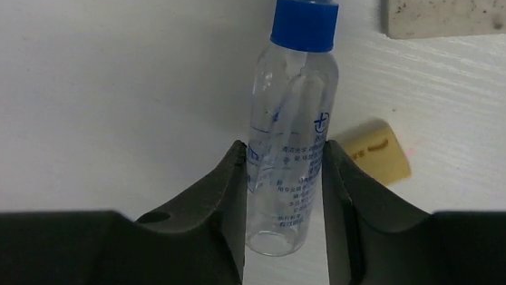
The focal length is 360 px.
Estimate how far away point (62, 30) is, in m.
0.154
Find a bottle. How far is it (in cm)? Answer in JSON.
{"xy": [297, 73], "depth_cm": 12.2}
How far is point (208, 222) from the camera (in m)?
0.074
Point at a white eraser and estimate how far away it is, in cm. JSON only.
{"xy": [502, 2], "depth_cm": 12.3}
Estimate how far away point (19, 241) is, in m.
0.032
